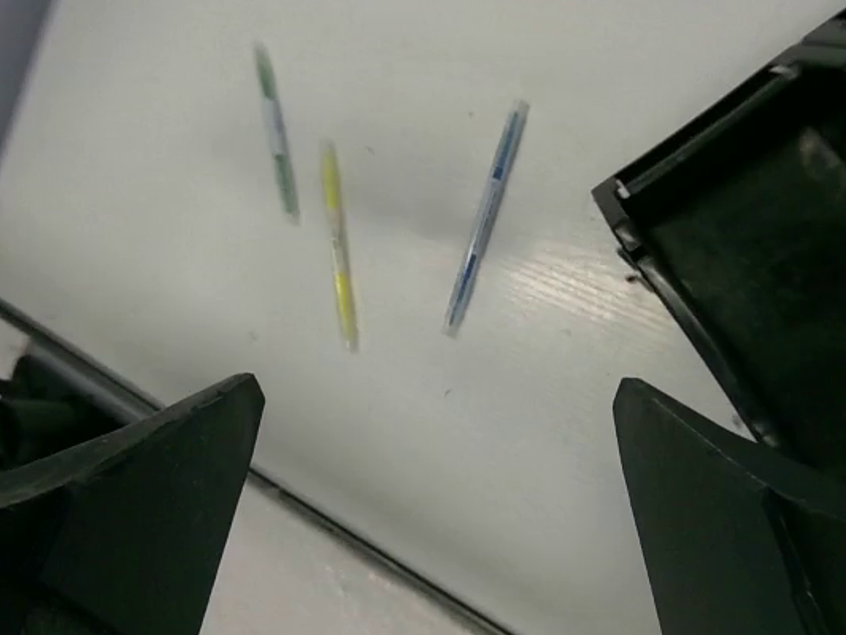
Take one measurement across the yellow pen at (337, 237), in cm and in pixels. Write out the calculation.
Real size ≈ 15.5 cm
Edge pixels: (326, 140), (351, 349)
Size in the image = √((351 − 326)² + (349 − 140)²) = 210 px
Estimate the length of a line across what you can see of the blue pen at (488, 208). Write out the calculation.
Real size ≈ 15.3 cm
Edge pixels: (449, 333), (522, 101)
Size in the image = √((522 − 449)² + (333 − 101)²) = 243 px
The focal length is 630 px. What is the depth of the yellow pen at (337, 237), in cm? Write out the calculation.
Depth = focal length × real size ÷ size in the image = 630 × 15.5 ÷ 210 = 46.5 cm
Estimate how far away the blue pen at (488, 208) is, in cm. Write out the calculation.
Depth = focal length × real size ÷ size in the image = 630 × 15.3 ÷ 243 = 39.7 cm
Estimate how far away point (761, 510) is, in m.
0.078
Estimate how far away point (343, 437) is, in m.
0.418
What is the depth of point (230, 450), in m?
0.133
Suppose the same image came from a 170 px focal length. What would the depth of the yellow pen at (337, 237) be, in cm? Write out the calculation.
Depth = focal length × real size ÷ size in the image = 170 × 15.5 ÷ 210 = 12.5 cm
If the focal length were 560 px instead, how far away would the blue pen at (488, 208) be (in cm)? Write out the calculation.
Depth = focal length × real size ÷ size in the image = 560 × 15.3 ÷ 243 = 35.3 cm
